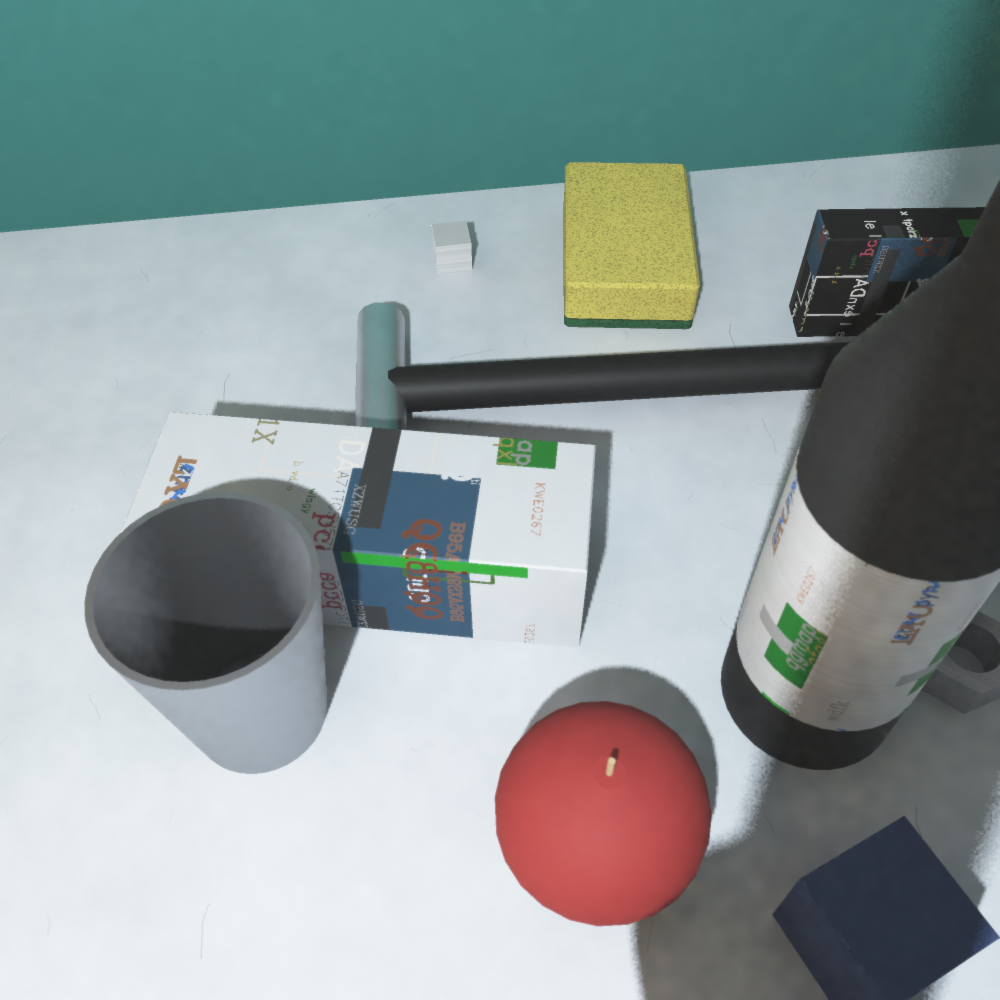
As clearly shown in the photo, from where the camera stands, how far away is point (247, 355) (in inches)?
22.84

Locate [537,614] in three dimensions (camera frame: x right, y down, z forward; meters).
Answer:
(0.016, 0.050, 0.445)

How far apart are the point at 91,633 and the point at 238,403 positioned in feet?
0.750

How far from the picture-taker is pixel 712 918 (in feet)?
1.296

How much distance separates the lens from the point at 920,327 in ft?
0.896

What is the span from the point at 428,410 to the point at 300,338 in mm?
100

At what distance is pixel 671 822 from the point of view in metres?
0.349

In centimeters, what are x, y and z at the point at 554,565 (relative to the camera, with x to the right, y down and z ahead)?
(2.2, 2.7, 41.6)

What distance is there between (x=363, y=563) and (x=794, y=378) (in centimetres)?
26.1

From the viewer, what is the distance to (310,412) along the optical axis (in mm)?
554

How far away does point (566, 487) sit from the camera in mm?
440

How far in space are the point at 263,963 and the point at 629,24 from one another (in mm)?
746

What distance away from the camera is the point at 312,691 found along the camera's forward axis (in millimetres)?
402

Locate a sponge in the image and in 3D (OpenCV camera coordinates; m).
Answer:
[628,246], at (0.074, -0.146, 0.584)

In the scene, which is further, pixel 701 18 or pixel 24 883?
pixel 701 18

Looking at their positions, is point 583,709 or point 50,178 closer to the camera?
point 583,709

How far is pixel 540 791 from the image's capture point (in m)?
0.355

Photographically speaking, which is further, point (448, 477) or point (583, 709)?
point (448, 477)
